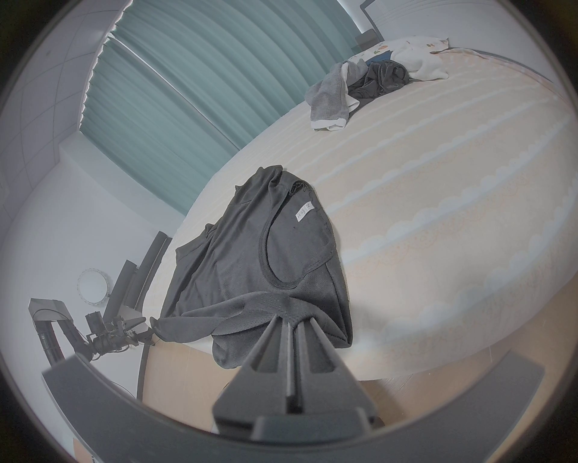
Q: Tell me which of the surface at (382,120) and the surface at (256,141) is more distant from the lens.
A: surface at (256,141)
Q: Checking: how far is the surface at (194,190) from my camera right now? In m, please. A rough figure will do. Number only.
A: 2.04
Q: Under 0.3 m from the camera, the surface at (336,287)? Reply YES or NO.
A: YES
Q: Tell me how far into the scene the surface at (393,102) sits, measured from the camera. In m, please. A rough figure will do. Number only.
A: 0.25
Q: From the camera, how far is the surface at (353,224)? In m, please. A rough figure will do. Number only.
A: 0.17
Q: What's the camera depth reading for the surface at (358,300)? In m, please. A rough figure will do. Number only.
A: 0.12
